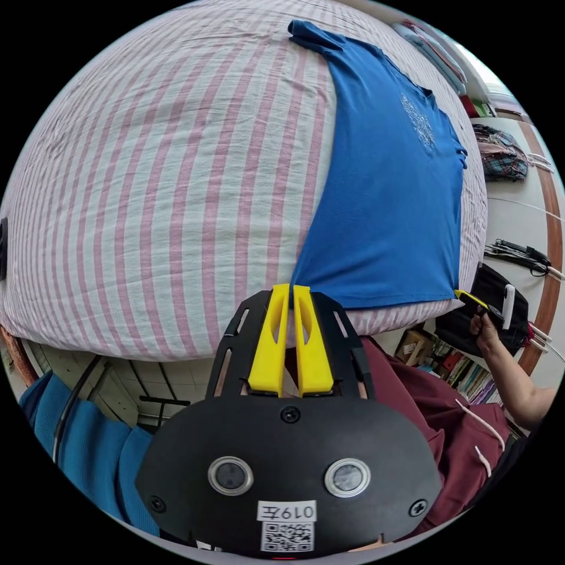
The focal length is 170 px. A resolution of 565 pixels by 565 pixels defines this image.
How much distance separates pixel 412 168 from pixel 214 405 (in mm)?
436

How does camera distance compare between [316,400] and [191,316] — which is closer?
[316,400]

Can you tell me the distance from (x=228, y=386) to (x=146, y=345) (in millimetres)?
214

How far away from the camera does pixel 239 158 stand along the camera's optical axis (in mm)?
159

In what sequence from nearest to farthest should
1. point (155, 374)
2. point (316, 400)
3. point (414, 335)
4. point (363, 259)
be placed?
point (316, 400) < point (363, 259) < point (155, 374) < point (414, 335)

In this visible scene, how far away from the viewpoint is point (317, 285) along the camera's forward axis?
8.94 inches

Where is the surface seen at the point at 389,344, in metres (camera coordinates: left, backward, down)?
(-1.168, -1.556, 0.640)

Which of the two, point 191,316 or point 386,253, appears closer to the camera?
point 191,316

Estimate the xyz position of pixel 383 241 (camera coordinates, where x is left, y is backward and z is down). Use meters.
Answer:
(-0.166, -0.244, -0.076)

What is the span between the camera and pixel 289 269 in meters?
0.215

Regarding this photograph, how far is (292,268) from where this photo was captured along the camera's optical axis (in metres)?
0.217

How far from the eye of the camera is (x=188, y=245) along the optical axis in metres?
0.169

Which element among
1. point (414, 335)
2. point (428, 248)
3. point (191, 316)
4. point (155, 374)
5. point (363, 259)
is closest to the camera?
point (191, 316)

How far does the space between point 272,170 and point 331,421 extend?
0.756ft

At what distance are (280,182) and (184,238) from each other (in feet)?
0.436

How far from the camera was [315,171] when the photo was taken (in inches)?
7.38

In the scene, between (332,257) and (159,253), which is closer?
(159,253)

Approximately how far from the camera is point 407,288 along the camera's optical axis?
290 mm

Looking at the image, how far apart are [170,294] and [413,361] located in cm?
222.9

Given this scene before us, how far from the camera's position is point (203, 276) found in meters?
0.183

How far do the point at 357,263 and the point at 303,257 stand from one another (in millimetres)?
91

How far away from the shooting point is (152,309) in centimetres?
17.0

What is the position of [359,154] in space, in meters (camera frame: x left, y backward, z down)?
(-0.114, -0.190, -0.202)
